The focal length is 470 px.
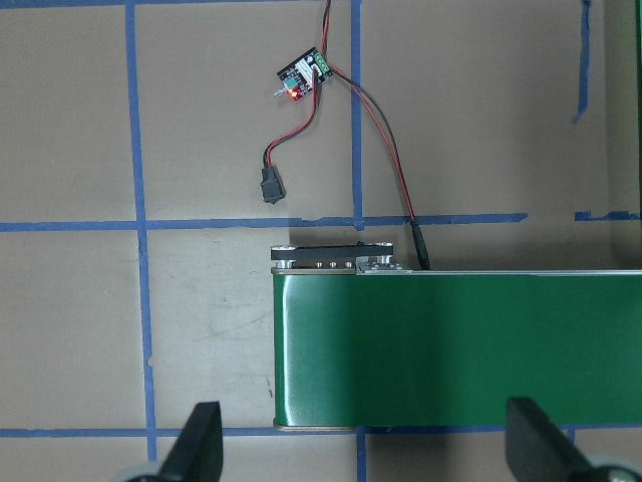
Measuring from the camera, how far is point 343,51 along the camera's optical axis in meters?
0.496

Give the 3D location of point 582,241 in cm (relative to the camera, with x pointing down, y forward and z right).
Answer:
(-0.2, 51.2, 28.5)

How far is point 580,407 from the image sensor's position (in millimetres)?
452

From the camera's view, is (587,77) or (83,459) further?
(83,459)

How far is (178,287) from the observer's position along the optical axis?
52.0 cm

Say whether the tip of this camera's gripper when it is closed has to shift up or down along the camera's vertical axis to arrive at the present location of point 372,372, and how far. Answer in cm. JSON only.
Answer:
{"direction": "down", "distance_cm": 6.7}

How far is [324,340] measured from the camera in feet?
1.460

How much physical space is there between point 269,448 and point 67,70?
47.4 cm

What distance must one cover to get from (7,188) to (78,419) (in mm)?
272

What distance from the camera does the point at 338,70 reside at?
49.6 cm

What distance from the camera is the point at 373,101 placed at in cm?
50.0

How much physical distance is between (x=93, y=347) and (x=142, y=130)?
0.822ft

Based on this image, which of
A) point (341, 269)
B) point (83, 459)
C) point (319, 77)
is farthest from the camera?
point (83, 459)

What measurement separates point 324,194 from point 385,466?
32.0 centimetres

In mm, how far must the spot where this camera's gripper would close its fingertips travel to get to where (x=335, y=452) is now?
417

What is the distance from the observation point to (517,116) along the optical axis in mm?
501

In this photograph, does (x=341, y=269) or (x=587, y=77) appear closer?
(x=341, y=269)

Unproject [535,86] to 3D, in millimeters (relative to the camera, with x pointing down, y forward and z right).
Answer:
(-167, 498, 227)

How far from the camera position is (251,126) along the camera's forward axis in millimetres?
503

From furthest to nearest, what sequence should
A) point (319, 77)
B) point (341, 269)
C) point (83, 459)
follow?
point (83, 459), point (319, 77), point (341, 269)

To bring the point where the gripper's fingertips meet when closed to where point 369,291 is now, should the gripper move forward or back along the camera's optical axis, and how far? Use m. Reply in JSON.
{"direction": "forward", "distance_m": 0.281}

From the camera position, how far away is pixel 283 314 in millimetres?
444

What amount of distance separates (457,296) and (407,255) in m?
0.088

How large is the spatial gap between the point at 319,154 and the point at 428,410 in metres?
0.285

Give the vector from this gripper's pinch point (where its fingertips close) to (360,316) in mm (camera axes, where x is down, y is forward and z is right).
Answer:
(13, 283, 23)

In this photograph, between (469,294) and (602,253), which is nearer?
(469,294)

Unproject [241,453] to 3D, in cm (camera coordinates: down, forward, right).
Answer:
(24.2, 53.6, -9.5)
